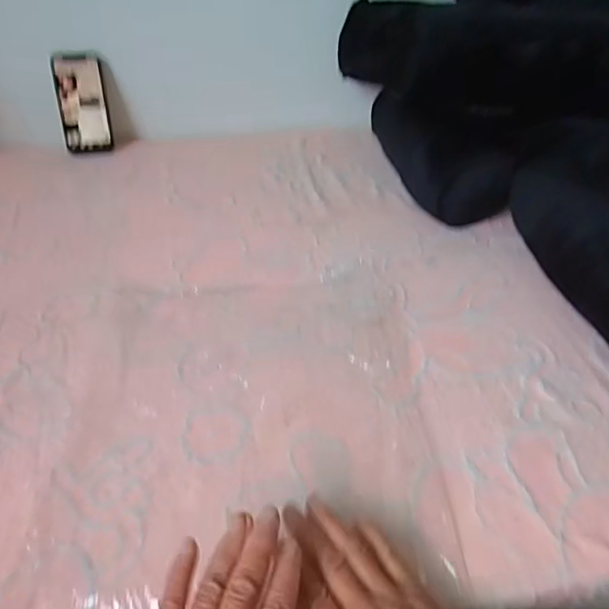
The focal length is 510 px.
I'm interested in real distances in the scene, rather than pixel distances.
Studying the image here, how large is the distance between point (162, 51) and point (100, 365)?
77.7cm

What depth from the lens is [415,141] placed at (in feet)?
2.12

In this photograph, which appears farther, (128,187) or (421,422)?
(128,187)

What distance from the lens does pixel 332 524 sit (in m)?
0.34

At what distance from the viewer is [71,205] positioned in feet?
2.28

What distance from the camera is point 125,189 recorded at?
72.9cm

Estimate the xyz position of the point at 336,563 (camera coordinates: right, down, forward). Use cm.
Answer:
(2.0, 16.0, 31.5)

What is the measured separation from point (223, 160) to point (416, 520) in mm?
611

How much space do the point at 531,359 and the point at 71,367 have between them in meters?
0.43

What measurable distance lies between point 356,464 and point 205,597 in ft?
0.52

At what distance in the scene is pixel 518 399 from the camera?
452 mm

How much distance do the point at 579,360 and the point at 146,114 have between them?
0.91 meters

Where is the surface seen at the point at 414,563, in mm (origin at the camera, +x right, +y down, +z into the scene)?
(73, 172, 337)

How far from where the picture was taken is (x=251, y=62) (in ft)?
3.44

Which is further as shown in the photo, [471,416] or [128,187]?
[128,187]

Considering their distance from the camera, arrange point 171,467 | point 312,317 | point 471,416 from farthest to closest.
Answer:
point 312,317, point 471,416, point 171,467

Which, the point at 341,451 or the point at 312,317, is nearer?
the point at 341,451

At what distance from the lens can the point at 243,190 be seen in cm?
73.4

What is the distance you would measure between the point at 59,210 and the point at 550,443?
2.093 ft

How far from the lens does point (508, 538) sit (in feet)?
1.18

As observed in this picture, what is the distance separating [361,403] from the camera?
43.8 cm

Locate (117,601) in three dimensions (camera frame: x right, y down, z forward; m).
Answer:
(-0.119, 0.188, 0.323)

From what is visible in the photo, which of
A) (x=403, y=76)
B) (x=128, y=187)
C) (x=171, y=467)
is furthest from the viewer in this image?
(x=128, y=187)
